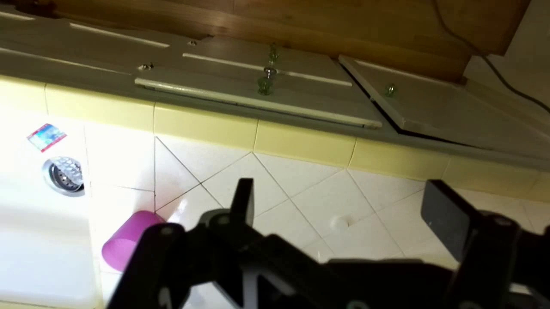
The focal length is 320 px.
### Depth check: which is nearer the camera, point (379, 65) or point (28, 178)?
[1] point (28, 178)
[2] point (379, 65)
[1]

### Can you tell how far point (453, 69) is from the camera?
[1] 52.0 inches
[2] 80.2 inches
[1]

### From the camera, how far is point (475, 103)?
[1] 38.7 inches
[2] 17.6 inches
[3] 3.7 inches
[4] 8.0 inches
[1]

